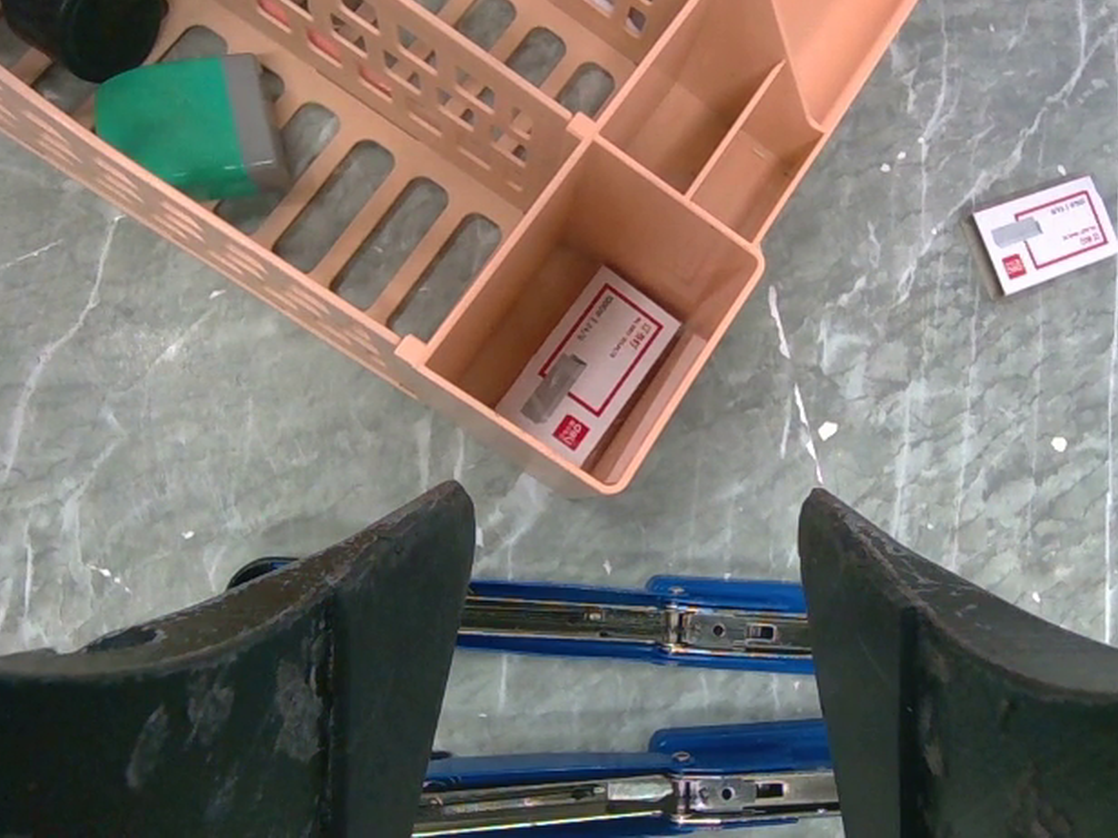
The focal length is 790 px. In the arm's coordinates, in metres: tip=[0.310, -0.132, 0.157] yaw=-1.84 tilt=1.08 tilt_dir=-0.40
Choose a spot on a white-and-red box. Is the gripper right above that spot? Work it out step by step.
White-and-red box: at (585, 374)
Where the gripper would land: (555, 523)
Offset right in the picture ~ 0.006 m
Offset up in the picture ~ 0.053 m
Picture right, in the arm's axes = (cos(yaw), sin(yaw)) = (cos(-1.84), sin(-1.84)) = (-0.266, -0.964)
Picture up, in the arm's axes = (-sin(yaw), cos(yaw)) = (0.964, -0.266)
Move = offset right * picture right + offset up * picture up = 0.006 * (-0.266, -0.964) + 0.053 * (0.964, -0.266) = (0.049, -0.020) m
Target = tip + move = (0.310, -0.132) + (0.049, -0.020) = (0.359, -0.152) m
Length of the move = sqrt(0.049**2 + (-0.020)**2) = 0.053 m
Lined up (within 0.02 m)? 0.053 >= 0.02, so no
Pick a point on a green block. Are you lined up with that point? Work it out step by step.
Green block: at (184, 120)
Where the gripper would land: (555, 523)
Offset right in the picture ~ -0.130 m
Offset up in the picture ~ 0.127 m
Picture right, in the arm's axes = (cos(yaw), sin(yaw)) = (cos(-1.84), sin(-1.84)) = (-0.266, -0.964)
Picture up, in the arm's axes = (-sin(yaw), cos(yaw)) = (0.964, -0.266)
Move = offset right * picture right + offset up * picture up = -0.130 * (-0.266, -0.964) + 0.127 * (0.964, -0.266) = (0.157, 0.092) m
Target = tip + move = (0.310, -0.132) + (0.157, 0.092) = (0.467, -0.040) m
Length of the move = sqrt(0.157**2 + 0.092**2) = 0.182 m
Lined up (within 0.02 m)? 0.182 >= 0.02, so no
